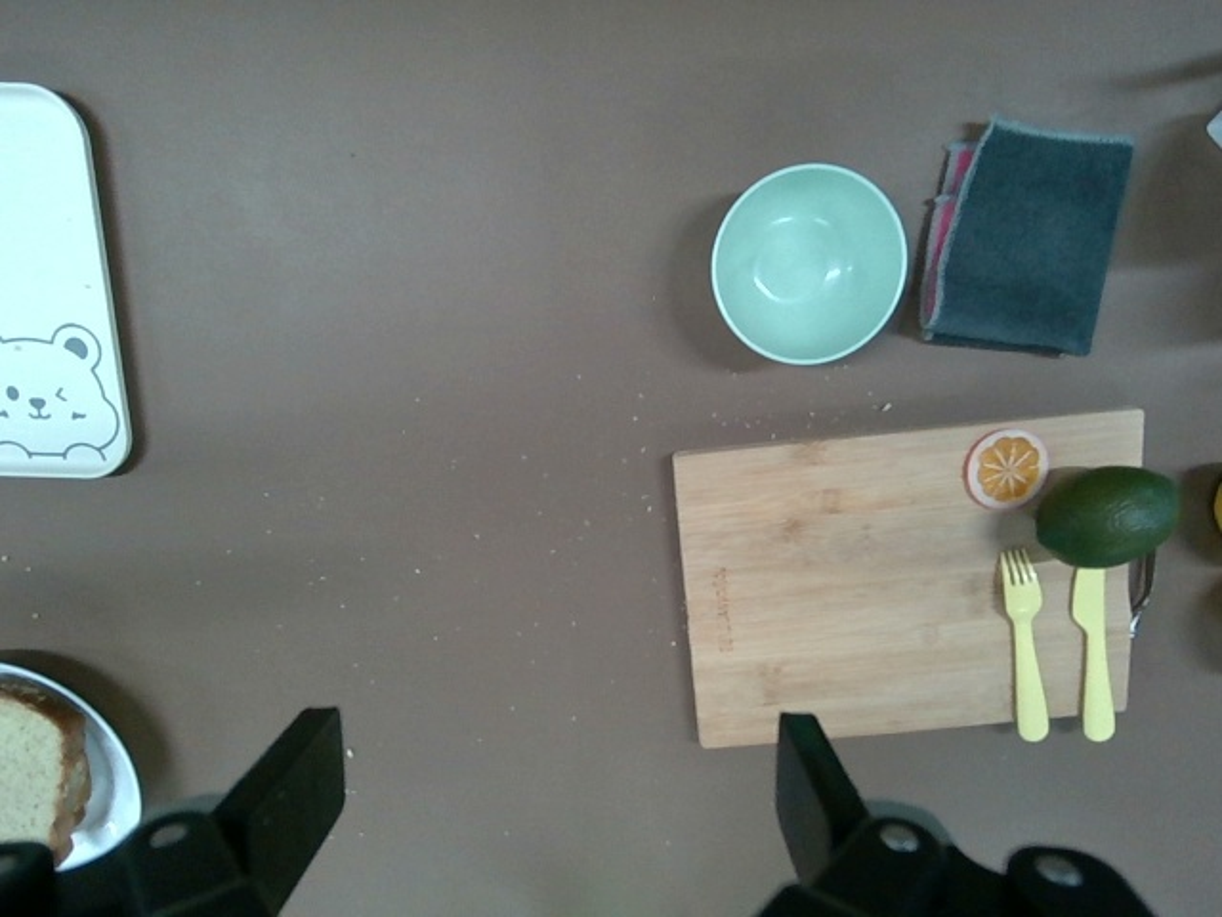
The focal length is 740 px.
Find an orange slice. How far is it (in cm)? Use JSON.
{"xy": [1007, 463], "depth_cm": 51.4}
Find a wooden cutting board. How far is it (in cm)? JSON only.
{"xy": [842, 587], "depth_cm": 54.0}
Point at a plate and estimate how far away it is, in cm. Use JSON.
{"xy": [111, 812], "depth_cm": 59.6}
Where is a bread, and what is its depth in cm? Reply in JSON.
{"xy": [44, 765], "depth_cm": 54.7}
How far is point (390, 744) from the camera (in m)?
0.600
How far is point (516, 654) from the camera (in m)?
0.577
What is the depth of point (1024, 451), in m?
0.512
